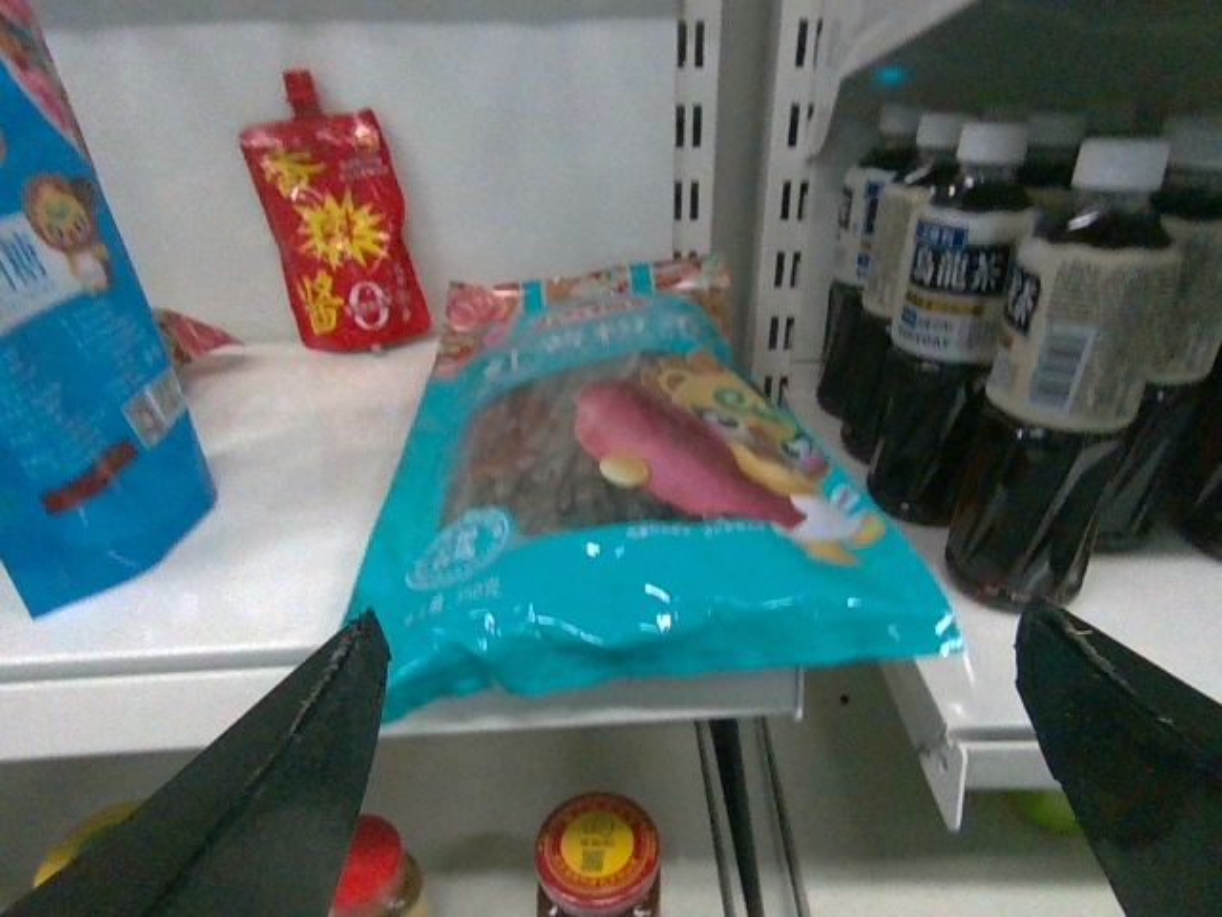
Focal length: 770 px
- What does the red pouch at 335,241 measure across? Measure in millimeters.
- about 91 mm
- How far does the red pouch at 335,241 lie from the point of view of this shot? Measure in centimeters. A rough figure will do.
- about 52 cm
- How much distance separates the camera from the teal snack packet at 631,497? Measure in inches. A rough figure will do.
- about 11 in
